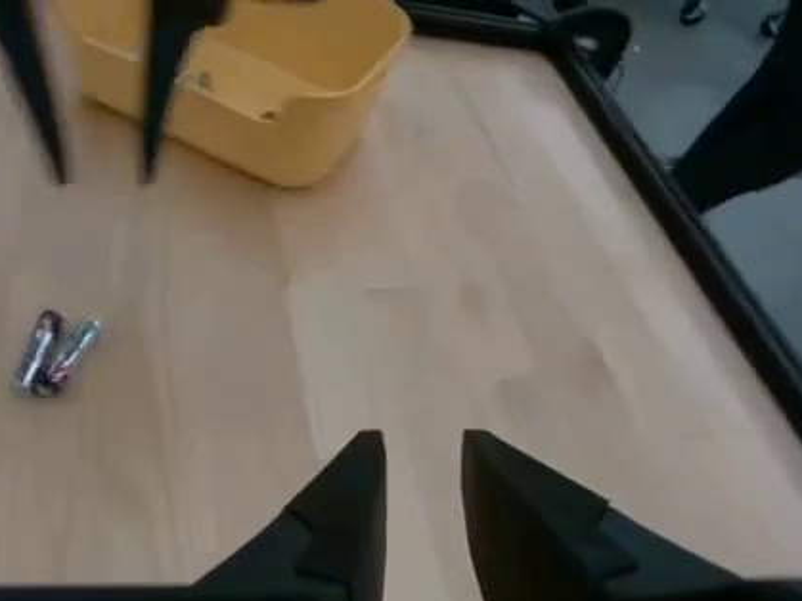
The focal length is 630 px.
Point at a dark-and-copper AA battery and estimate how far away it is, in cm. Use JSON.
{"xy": [48, 324], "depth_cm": 28.5}
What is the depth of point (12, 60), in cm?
19.8
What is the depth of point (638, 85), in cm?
254.8
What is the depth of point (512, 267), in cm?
40.1
